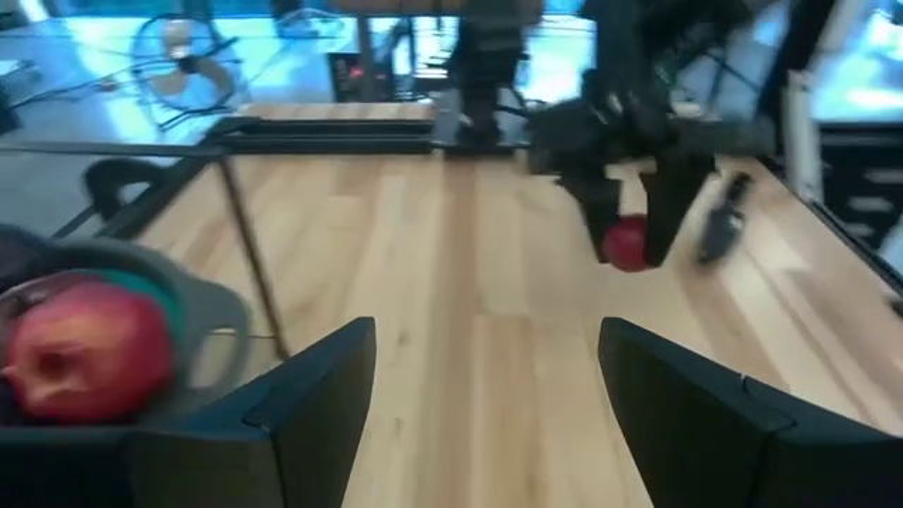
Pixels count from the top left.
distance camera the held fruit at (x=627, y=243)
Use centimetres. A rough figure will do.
36
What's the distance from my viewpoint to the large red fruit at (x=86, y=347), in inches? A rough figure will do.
6
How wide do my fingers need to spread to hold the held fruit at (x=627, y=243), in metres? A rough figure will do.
0.03
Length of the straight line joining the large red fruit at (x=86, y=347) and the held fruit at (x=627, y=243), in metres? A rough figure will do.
0.33
